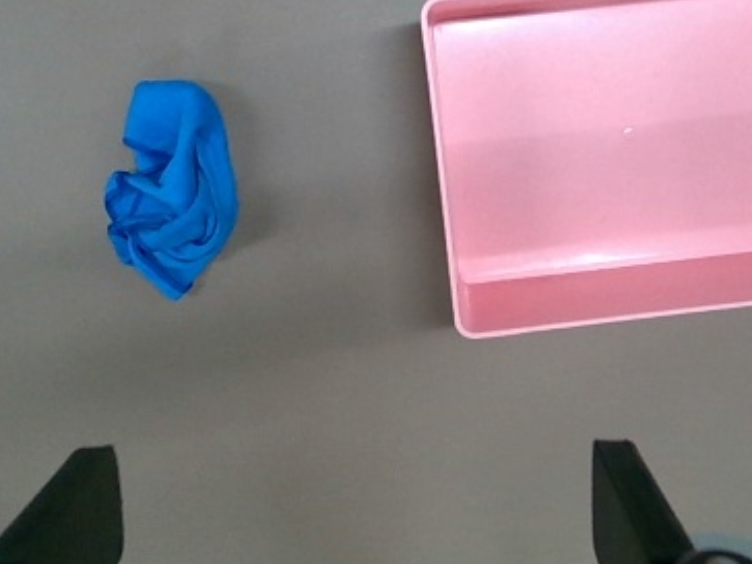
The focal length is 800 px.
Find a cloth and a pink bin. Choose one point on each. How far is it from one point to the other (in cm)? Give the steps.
Cloth: at (172, 213), depth ≈ 60.6 cm
Pink bin: at (668, 143), depth ≈ 64.7 cm
Gap across the image ≈ 39.3 cm
Depth gap = 64.7 - 60.6 = 4.1 cm
Distance = sqrt(gap across the image^2 + depth gap^2) = sqrt(39.3^2 + 4.1^2) = 39.5 cm
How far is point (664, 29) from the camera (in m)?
0.634
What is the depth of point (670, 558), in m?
0.114
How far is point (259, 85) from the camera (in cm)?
64.1
